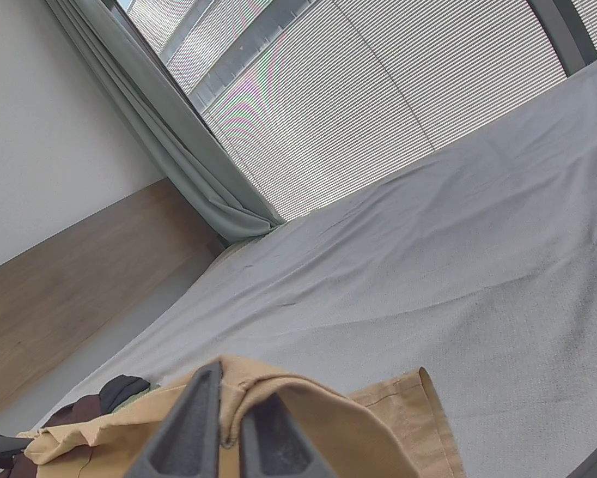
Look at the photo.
From the lens, the surface at <180, 68> is about 1123 millimetres away.
In this image, the depth of the surface at <183, 66> is roughly 1112 millimetres.
The surface at <428, 5> is at a depth of 743 millimetres.
The distance from the camera to the surface at <47, 345> comes out to 649 millimetres.
